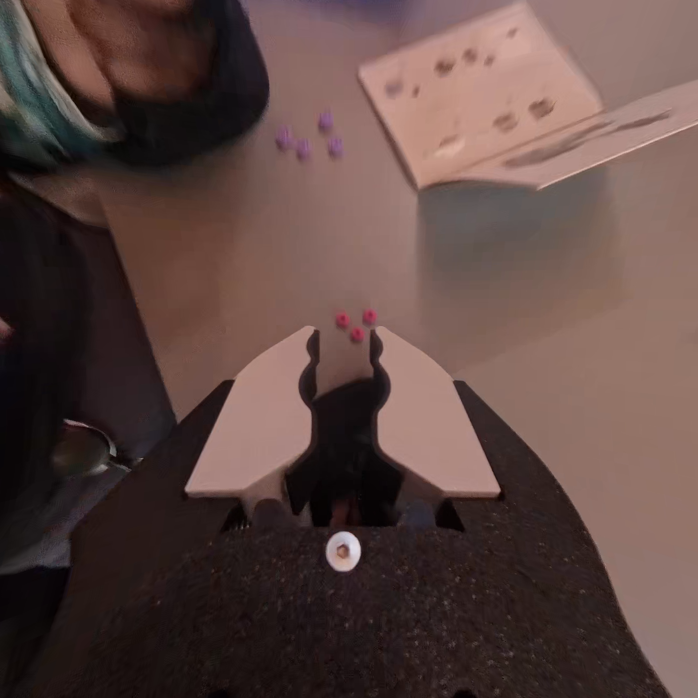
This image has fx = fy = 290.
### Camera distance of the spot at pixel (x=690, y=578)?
The range from the camera to the spot at pixel (x=690, y=578) is 0.14 meters.

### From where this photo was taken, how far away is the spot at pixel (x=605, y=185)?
The range from the camera to the spot at pixel (x=605, y=185) is 0.17 meters.

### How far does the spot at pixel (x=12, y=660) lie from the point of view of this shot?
The camera sees the spot at pixel (x=12, y=660) at a depth of 0.21 meters.

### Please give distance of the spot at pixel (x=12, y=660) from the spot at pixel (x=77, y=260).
The direct distance between the spot at pixel (x=12, y=660) and the spot at pixel (x=77, y=260) works out to 0.29 meters.

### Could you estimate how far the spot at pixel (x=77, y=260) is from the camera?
The camera sees the spot at pixel (x=77, y=260) at a depth of 0.19 meters.

